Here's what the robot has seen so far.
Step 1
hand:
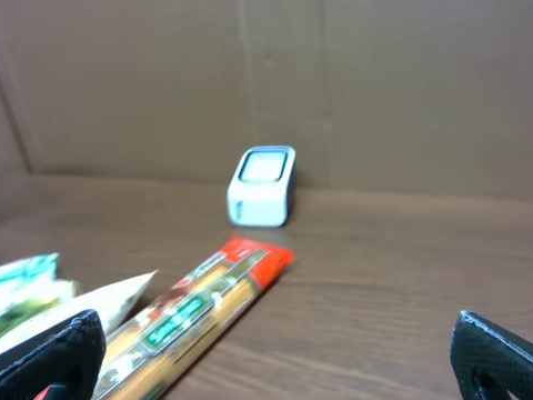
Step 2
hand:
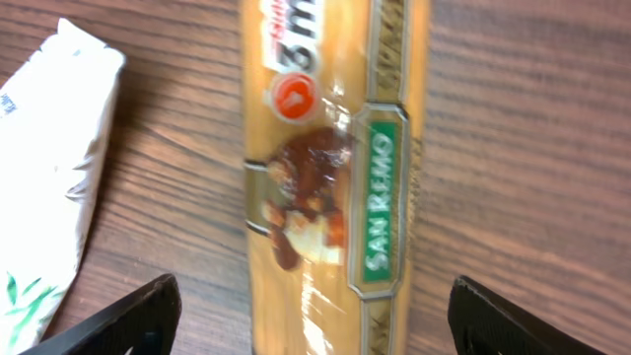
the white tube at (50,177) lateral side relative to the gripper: left
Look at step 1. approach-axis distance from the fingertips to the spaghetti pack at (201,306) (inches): 7.8
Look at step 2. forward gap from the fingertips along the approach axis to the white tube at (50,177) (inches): 1.8
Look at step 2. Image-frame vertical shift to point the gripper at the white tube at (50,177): up
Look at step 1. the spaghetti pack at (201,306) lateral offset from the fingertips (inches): left: 2.8
